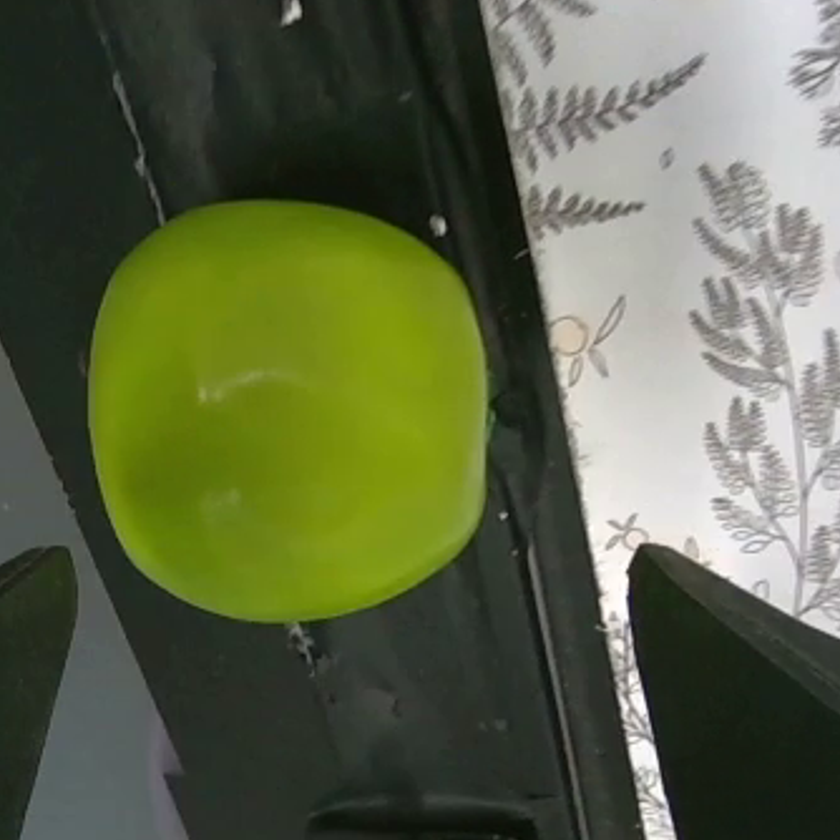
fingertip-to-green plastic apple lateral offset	1 centimeter to the left
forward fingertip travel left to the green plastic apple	3 centimeters
